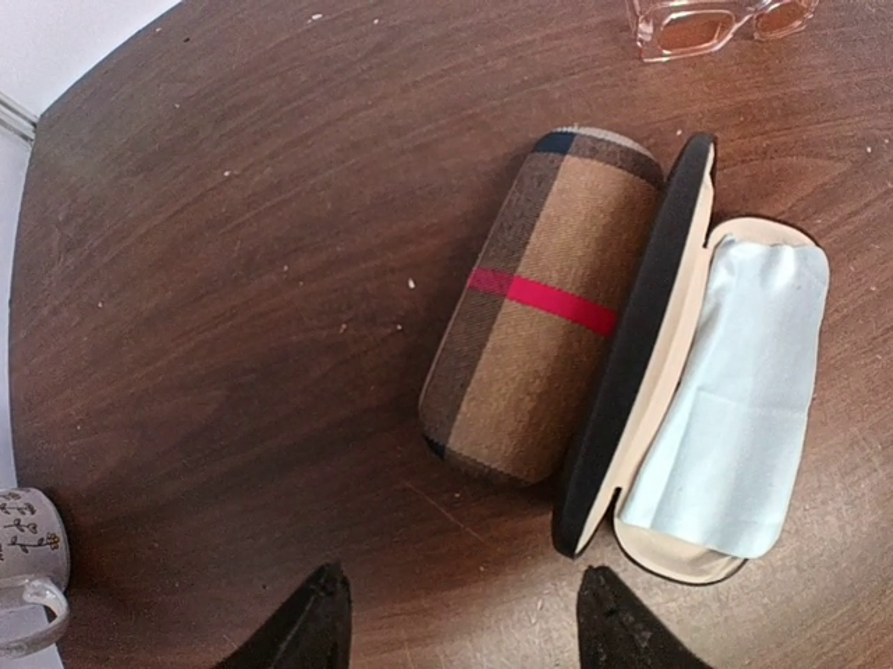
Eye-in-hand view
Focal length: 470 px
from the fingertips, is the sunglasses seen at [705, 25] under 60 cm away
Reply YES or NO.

YES

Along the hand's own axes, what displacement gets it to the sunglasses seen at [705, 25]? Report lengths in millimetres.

Right: 151 mm, up: 181 mm, forward: 222 mm

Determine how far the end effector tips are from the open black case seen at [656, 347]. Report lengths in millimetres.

Approximately 84 mm

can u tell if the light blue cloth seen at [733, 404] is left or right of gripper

Right

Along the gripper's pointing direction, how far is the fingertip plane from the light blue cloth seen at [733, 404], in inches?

Approximately 3 in

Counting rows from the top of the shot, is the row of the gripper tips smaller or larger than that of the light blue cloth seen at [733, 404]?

Larger

